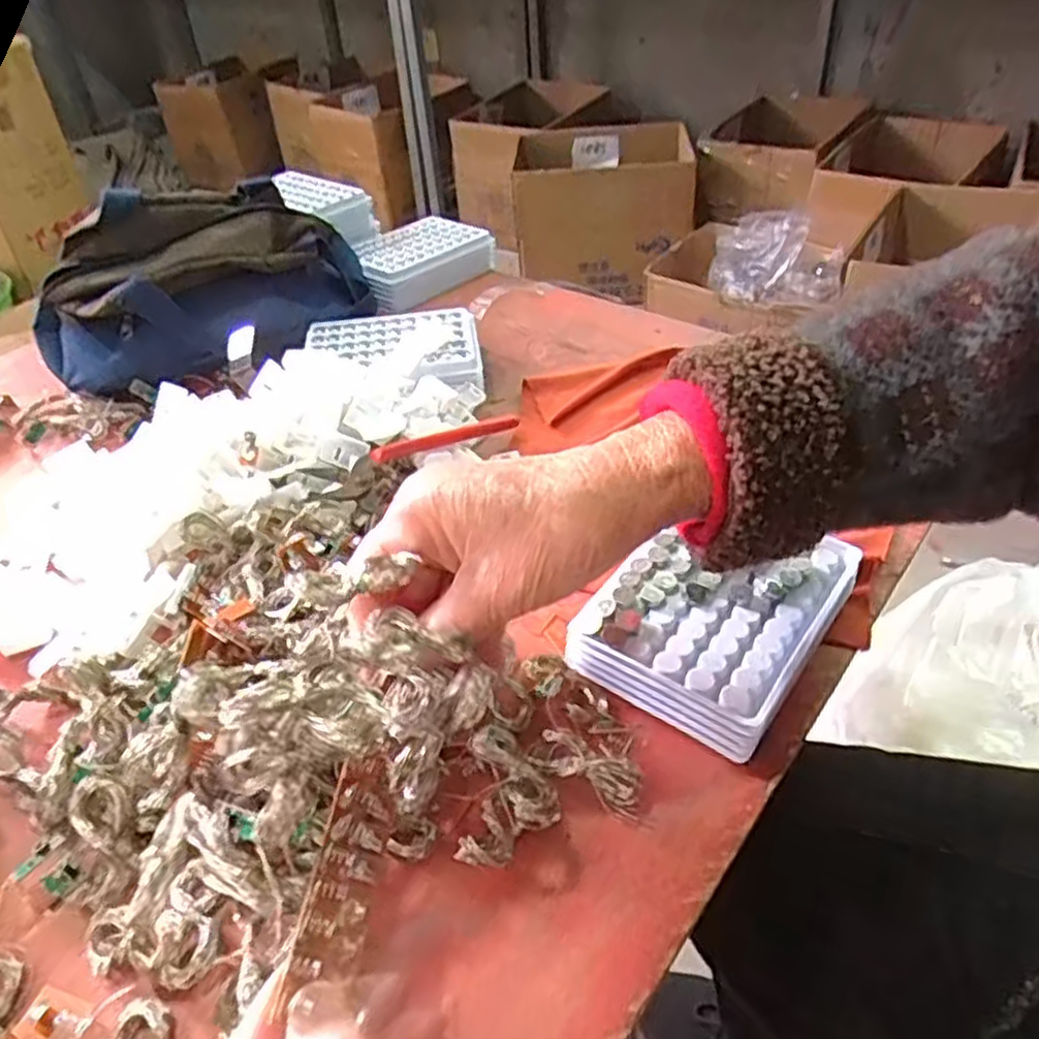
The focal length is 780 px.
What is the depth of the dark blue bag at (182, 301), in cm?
59.2
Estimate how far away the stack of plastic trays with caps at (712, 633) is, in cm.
38.0
